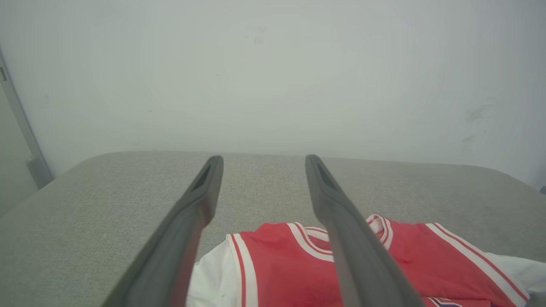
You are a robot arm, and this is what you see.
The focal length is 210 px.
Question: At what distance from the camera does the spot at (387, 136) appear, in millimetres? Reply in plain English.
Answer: Looking through the camera, the spot at (387, 136) is about 678 millimetres away.

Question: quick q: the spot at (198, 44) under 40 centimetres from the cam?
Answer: No

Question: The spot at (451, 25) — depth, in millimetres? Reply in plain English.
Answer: The spot at (451, 25) has a depth from the camera of 545 millimetres.

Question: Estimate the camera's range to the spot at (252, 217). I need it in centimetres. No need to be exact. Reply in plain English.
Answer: The distance between the lens and the spot at (252, 217) is 31 centimetres.

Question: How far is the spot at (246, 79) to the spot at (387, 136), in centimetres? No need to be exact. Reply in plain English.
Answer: The real-world distance between the spot at (246, 79) and the spot at (387, 136) is approximately 49 centimetres.

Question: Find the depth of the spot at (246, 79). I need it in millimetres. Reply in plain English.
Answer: The spot at (246, 79) is at a depth of 586 millimetres.

